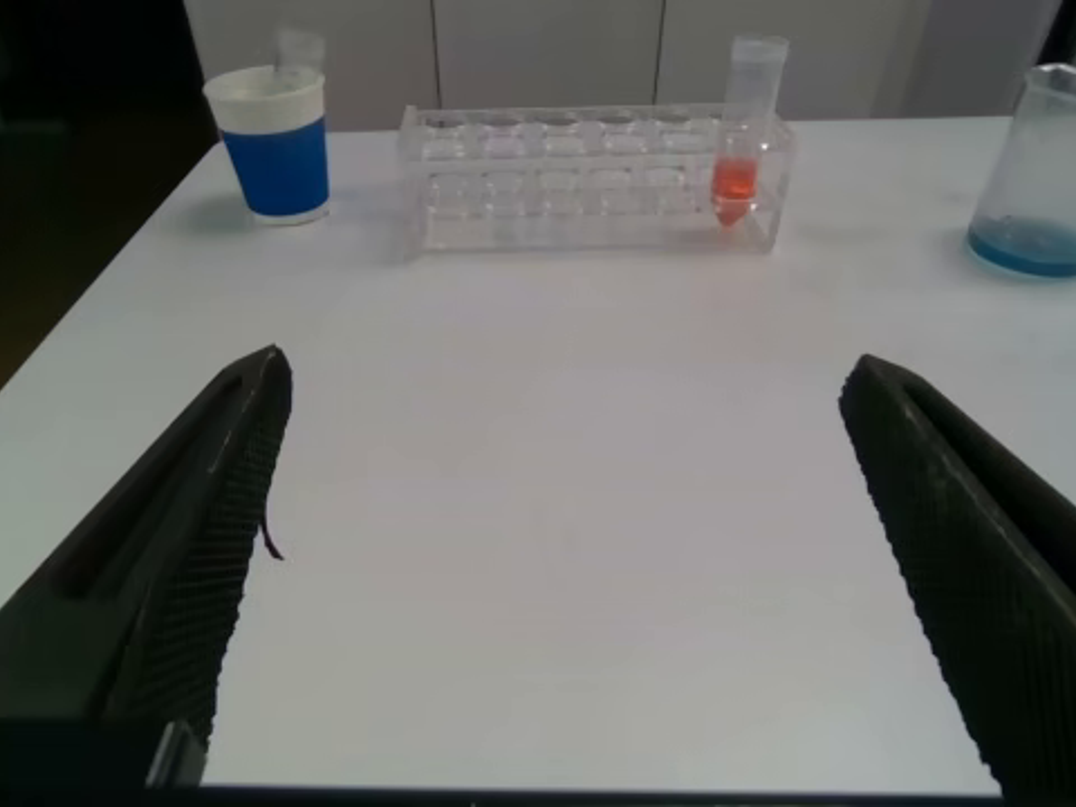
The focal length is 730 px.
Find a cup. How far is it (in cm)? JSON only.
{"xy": [265, 99], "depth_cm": 45.1}
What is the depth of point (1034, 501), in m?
0.088
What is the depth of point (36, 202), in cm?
241.1
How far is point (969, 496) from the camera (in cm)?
9.0
